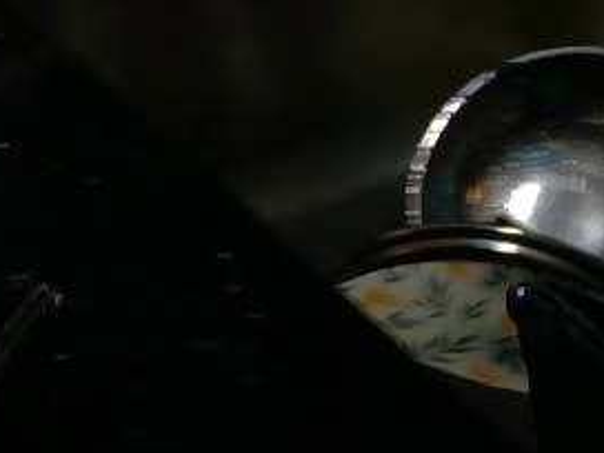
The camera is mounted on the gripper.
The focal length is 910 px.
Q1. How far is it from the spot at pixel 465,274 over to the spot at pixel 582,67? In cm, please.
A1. 16 centimetres

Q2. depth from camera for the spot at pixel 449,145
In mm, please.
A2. 506 millimetres

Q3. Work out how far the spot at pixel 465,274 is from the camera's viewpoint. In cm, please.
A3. 43 centimetres

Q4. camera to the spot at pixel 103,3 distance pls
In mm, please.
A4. 433 millimetres

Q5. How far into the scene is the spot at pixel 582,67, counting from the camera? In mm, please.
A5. 507 millimetres

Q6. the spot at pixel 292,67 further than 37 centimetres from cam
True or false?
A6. true

